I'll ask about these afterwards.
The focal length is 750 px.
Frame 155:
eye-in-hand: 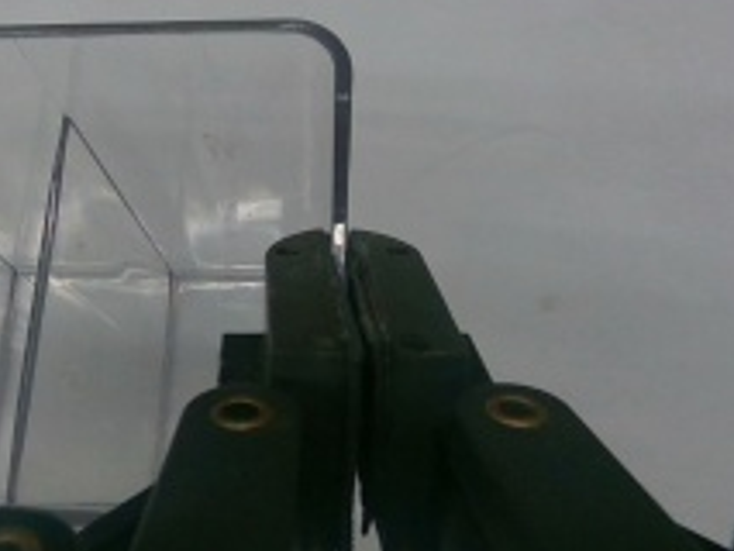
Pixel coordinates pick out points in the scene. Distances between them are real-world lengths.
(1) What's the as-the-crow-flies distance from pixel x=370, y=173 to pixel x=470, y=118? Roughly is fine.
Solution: 3 centimeters
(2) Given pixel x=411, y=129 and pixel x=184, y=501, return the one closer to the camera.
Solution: pixel x=184, y=501
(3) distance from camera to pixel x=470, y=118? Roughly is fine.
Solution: 20 centimeters
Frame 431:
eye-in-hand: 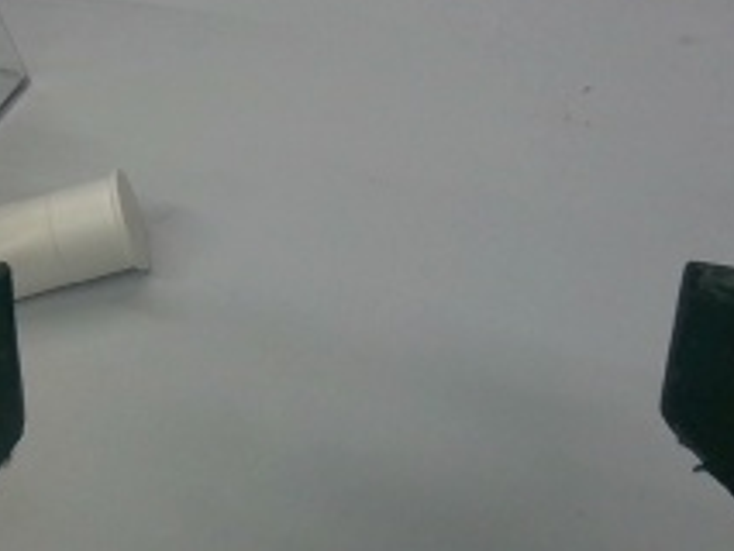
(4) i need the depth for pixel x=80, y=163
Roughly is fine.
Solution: 22 centimeters
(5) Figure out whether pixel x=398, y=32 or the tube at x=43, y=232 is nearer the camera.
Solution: the tube at x=43, y=232
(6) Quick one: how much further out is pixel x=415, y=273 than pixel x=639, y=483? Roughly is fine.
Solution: 3 centimeters
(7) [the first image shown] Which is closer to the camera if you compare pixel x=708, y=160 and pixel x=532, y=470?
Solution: pixel x=532, y=470
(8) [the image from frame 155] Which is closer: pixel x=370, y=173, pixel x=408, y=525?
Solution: pixel x=408, y=525
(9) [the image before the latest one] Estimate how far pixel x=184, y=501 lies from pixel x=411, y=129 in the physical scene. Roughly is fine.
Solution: 16 centimeters
